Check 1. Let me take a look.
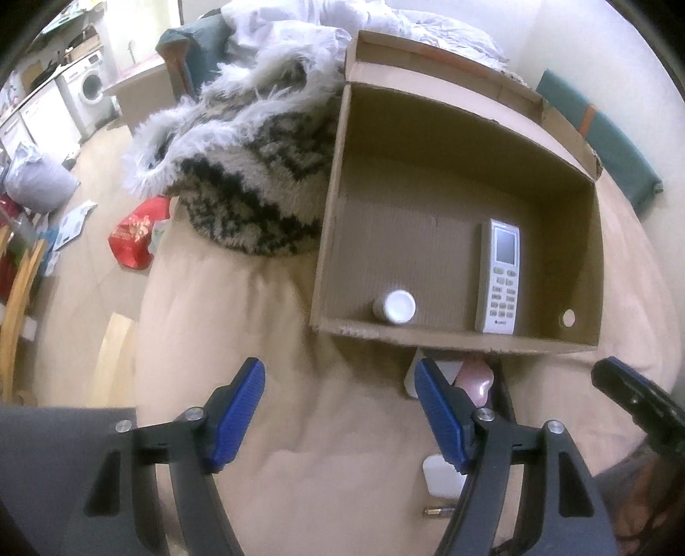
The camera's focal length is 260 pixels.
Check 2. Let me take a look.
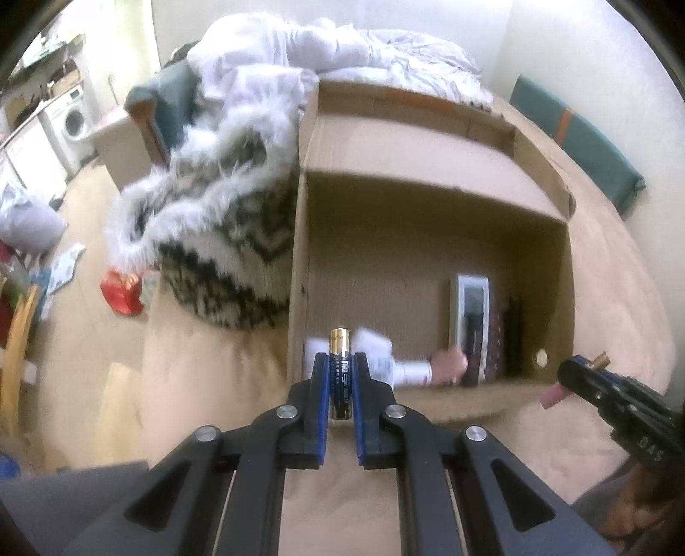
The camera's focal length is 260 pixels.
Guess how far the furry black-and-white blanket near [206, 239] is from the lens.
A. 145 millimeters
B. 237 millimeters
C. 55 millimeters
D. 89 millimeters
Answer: B.
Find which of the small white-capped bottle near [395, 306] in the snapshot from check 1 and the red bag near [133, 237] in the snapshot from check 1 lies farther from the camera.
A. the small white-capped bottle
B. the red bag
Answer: B.
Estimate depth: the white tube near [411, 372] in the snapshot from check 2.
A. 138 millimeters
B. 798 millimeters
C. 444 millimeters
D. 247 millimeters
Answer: D.
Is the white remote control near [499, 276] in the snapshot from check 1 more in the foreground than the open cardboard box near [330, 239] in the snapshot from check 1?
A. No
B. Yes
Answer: A.
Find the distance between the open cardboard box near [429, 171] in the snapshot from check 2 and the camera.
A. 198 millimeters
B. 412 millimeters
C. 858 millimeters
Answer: A.
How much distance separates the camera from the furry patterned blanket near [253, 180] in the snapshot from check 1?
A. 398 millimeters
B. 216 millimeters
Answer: B.
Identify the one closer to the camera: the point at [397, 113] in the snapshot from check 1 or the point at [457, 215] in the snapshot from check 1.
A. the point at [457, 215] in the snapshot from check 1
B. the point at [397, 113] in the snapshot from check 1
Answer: B.
